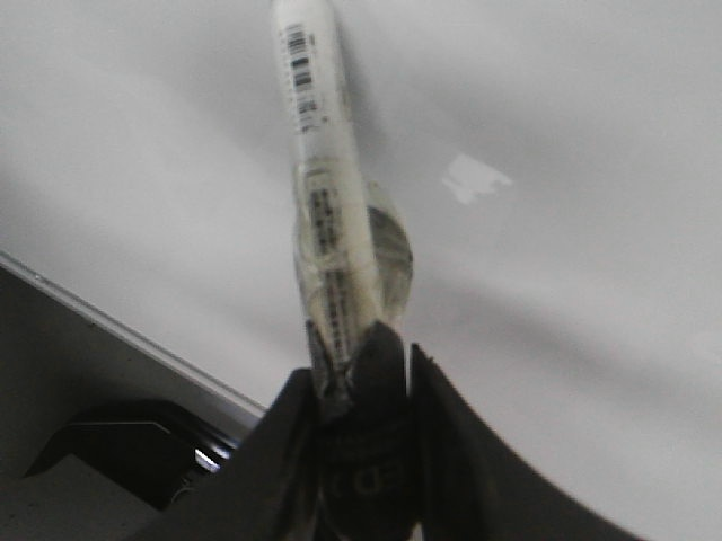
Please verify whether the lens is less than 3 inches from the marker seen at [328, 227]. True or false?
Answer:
False
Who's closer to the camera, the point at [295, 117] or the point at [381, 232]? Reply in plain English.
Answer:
Between the point at [295, 117] and the point at [381, 232], the one more in the foreground is the point at [295, 117].
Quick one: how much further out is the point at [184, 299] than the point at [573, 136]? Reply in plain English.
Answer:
Along the optical axis, the point at [184, 299] is offset behind the point at [573, 136] by 6.0 inches.
